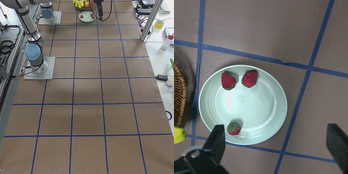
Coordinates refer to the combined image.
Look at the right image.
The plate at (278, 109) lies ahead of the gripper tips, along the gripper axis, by 22.0 centimeters.
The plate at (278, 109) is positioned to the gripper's right.
